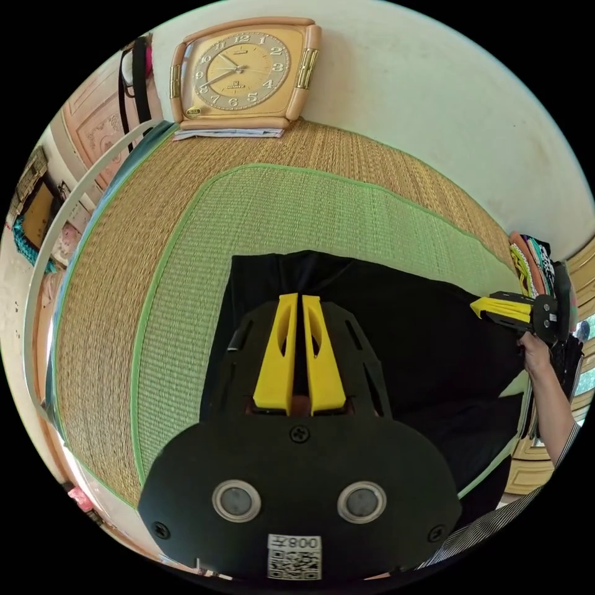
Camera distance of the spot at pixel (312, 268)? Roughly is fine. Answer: 0.22 m
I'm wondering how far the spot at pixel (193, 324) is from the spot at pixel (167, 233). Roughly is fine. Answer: 0.16 m
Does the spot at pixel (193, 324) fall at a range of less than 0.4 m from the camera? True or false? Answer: true
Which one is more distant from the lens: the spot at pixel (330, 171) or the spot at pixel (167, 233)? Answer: the spot at pixel (330, 171)
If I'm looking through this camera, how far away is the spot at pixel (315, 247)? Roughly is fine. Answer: 0.25 m
